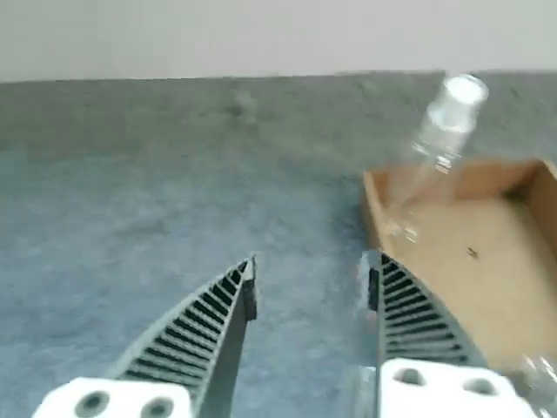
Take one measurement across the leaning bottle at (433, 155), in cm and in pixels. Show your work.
Real span: about 3.4 cm
Edges: (407, 142), (456, 168)
Span in the image = sqrt((456 - 407)^2 + (168 - 142)^2) = 55 px
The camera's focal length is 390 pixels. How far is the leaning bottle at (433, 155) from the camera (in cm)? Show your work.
Distance = focal length * real span / span in the image = 390 * 3.4 / 55 = 24.1 cm
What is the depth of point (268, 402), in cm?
25.0
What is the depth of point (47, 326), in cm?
27.7
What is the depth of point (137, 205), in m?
0.338
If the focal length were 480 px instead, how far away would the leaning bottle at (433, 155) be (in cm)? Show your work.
Distance = focal length * real span / span in the image = 480 * 3.4 / 55 = 29.7 cm
